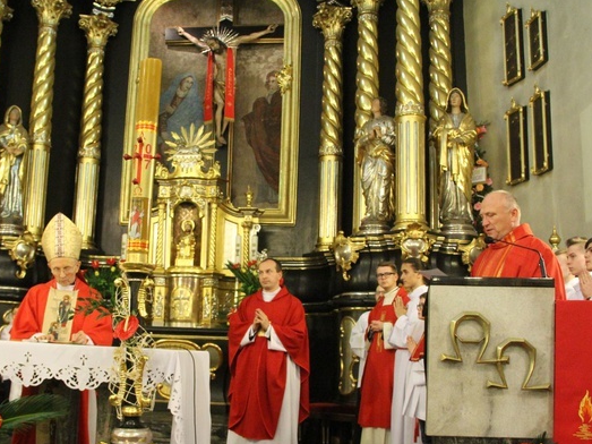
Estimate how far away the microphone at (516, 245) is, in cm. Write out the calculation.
Opposite edges: (492, 241), (548, 276)
Real size across the line of sight: about 30.5 cm
Size in pixels = sqrt((548 - 492)^2 + (276 - 241)^2) = 66 px
Focal length: about 740 px
Distance from the camera = focal length * real size / size in pixels = 740 * 30.5 / 66 = 342.0 cm
